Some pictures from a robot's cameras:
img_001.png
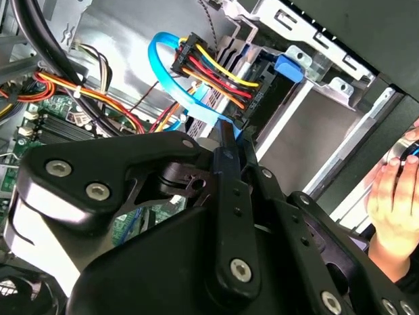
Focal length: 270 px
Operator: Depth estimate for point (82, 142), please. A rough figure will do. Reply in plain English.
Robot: Along the camera's viewing axis, point (82, 142) is 8 cm out.
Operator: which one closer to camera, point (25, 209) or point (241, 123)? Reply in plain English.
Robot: Of point (241, 123) and point (25, 209), the one nearer the lens is point (25, 209).
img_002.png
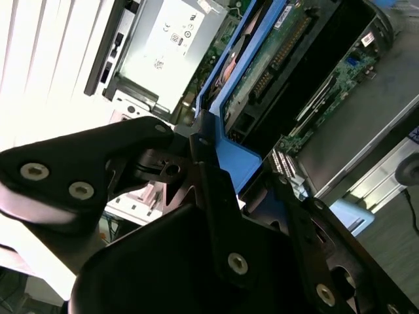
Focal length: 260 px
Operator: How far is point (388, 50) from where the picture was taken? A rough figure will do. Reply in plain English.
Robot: Point (388, 50) appears at a camera distance of 40 cm.
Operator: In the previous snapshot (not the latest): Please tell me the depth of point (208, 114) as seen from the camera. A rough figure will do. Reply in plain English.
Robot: The distance between the camera and point (208, 114) comes out to 17 cm.
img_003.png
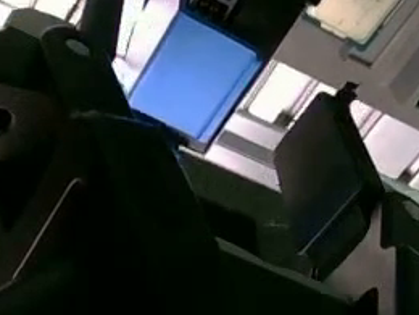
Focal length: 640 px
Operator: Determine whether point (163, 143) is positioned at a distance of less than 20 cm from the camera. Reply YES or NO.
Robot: YES
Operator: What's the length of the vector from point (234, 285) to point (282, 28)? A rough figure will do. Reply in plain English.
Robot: The distance of point (234, 285) from point (282, 28) is about 7 cm.
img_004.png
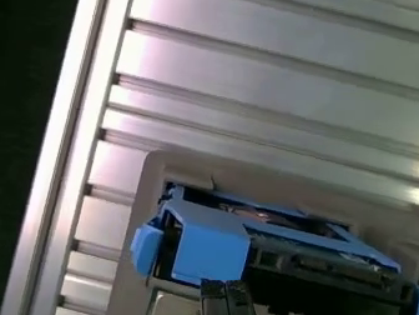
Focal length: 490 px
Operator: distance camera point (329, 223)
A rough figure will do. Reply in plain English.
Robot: From the lens, point (329, 223) is about 31 cm away.
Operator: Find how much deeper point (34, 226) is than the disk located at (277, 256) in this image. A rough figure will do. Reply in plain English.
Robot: Seen from the camera, point (34, 226) lies further off than the disk located at (277, 256) by about 15 cm.
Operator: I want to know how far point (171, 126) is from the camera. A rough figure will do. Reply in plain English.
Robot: The camera sees point (171, 126) at a depth of 34 cm.
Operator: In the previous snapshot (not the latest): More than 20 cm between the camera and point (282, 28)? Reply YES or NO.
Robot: NO
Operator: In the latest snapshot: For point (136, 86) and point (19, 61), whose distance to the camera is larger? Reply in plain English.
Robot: As for point (136, 86) and point (19, 61), the farther away is point (19, 61).
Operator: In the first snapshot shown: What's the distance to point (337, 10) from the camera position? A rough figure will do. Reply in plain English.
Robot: The z-distance from the camera to point (337, 10) is 13 cm.
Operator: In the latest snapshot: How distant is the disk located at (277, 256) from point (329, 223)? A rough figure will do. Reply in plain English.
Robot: The distance separating point (329, 223) and the disk located at (277, 256) is roughly 12 cm.
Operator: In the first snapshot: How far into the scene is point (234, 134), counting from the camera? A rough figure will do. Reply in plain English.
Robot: From where the picture was taken, point (234, 134) is about 14 cm away.
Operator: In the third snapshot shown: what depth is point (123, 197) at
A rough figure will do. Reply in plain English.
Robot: Point (123, 197) sits 8 cm from the camera.
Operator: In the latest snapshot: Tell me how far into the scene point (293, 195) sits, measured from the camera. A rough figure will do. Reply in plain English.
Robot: The image puts point (293, 195) at a depth of 34 cm.
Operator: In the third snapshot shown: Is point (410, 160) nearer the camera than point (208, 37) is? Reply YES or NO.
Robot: NO
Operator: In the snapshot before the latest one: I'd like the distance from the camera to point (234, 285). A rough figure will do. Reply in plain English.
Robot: The image puts point (234, 285) at a depth of 8 cm.
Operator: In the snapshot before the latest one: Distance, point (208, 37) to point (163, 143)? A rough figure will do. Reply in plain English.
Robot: In the real scene, point (208, 37) and point (163, 143) are separated by 5 cm, point to point.
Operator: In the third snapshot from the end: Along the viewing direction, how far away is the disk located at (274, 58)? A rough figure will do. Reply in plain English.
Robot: Relative to the camera, the disk located at (274, 58) sits at a depth of 12 cm.
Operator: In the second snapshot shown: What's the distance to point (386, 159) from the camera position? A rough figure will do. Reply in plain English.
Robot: The image puts point (386, 159) at a depth of 53 cm.
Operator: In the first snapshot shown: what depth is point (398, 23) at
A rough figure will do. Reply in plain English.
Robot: Point (398, 23) sits 14 cm from the camera.
